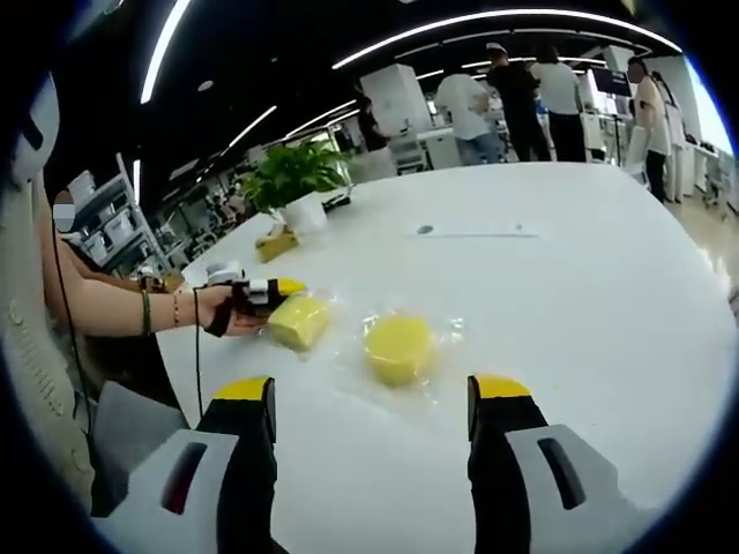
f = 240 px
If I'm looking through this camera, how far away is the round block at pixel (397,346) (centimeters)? 25.2 centimeters
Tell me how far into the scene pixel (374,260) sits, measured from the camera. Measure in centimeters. 50.7 centimeters
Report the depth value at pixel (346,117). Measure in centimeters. 441.5 centimeters
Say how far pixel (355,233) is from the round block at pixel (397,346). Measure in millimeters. 464 millimeters
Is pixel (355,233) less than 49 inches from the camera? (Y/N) Y
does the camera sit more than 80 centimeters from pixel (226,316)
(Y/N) N
